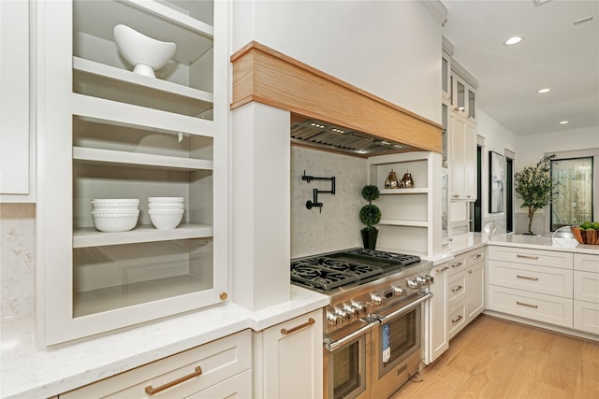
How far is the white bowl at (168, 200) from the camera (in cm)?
124.8
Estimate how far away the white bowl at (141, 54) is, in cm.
118.8
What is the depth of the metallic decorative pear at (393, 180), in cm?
266.0
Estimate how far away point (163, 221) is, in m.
1.241
